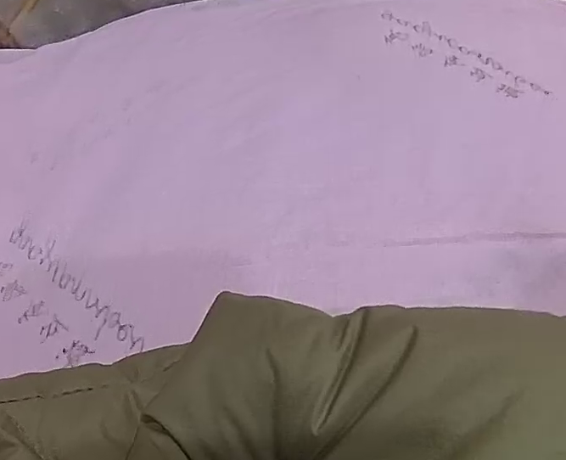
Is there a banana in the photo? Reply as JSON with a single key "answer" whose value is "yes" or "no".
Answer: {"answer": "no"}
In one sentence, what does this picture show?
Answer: It shows a pale pink fabric with dark stitched or printed markings, partly covered by a puffy olive-green item.
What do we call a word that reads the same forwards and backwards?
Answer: It is called a palindrome.
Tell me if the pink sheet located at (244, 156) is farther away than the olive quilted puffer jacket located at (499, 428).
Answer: Yes
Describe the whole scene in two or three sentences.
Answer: A light pink cloth with a faint crease fills most of the view, with script-like lines and small dark motifs near its upper right and lower left. Along the bottom lies a smooth, puffy olive-green item with folds and seams. A bit of a darker background shows at the top left corner.
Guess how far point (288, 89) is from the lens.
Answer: Around 25.5 cm
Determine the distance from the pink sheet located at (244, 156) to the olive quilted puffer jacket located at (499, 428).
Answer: Around 15.9 cm
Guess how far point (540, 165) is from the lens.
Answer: Around 20.3 cm
